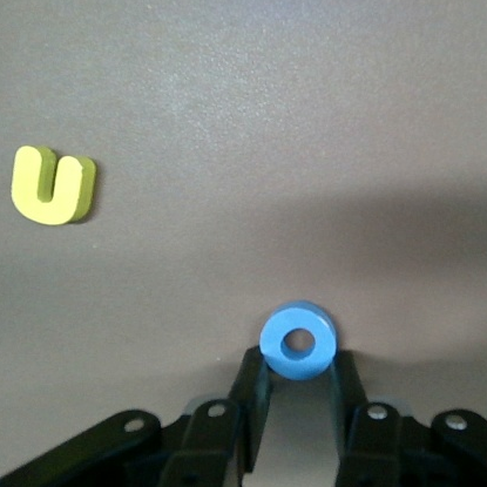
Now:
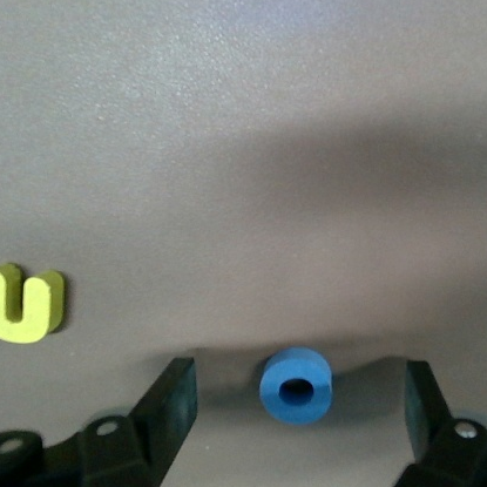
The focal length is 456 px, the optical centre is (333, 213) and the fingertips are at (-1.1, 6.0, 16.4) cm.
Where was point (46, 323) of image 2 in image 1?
[73, 204]
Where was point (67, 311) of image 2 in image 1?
[94, 201]
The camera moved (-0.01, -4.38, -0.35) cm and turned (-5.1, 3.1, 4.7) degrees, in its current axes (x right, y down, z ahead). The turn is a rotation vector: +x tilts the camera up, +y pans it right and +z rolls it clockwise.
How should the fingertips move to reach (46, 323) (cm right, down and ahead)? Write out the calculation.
Same point in image 1: (73, 204)
Lens distortion: small
With the camera's turn undone = (73, 204) rotated by (5.1, -3.1, -4.7) degrees = (37, 186)
Parallax in y = 186 − 323 = -137 px
Pixels from centre = 186 − 213 = -27 px
Depth = (focal length × move down − pixels from centre × move ahead) / parallax = (456 × (-4.38) − (-27) × (-0.35)) / (-137) = (-1997.28 − 9.45) / (-137) = -2006.73 / (-137) = 14.6 cm
Right of the camera ≈ -9.3 cm
Down from the camera ≈ 3.6 cm
From the fingertips = (right, down, depth) − fingertips = (-9.3, 3.6, 14.6) − (-1.1, 6.0, 16.4) = (-8.2, -2.4, -1.8) cm
If I closed now, would that point be between the fingertips? no
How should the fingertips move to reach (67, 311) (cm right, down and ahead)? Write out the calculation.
Same point in image 1: (94, 201)
Lens distortion: small
With the camera's turn undone = (94, 201) rotated by (5.1, -3.1, -4.7) degrees = (59, 181)
Parallax in y = 181 − 311 = -130 px
Pixels from centre = 181 − 213 = -32 px
Depth = (focal length × move down − pixels from centre × move ahead) / parallax = (456 × (-4.38) − (-32) × (-0.35)) / (-130) = (-1997.28 − 11.2) / (-130) = -2008.48 / (-130) = 15.4 cm
Right of the camera ≈ -9.1 cm
Down from the camera ≈ 3.4 cm
From the fingertips = (right, down, depth) − fingertips = (-9.1, 3.4, 15.4) − (-1.1, 6.0, 16.4) = (-8.0, -2.6, -1.0) cm
If I closed now, would that point be between the fingertips? no
